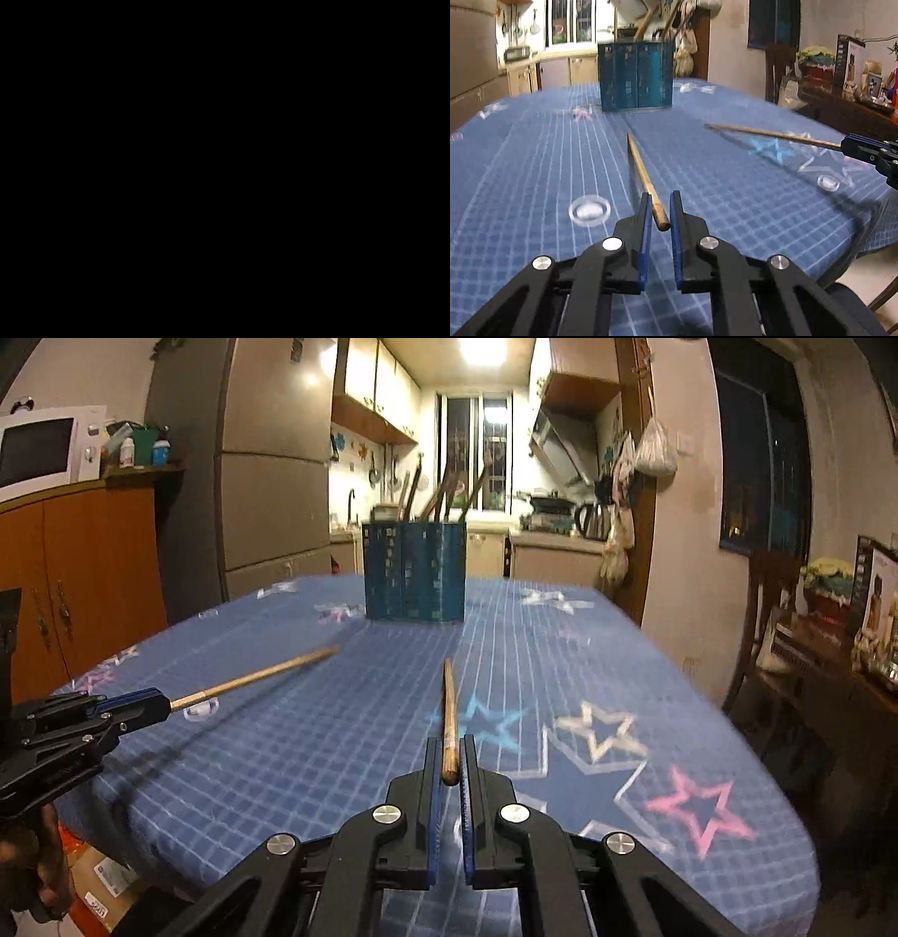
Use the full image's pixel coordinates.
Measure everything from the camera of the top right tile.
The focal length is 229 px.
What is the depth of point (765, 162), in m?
0.257
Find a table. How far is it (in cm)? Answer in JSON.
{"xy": [519, 159], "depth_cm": 25.7}
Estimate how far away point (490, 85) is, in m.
0.842
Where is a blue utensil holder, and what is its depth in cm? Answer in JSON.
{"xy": [637, 77], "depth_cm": 41.5}
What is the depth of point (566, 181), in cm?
21.9
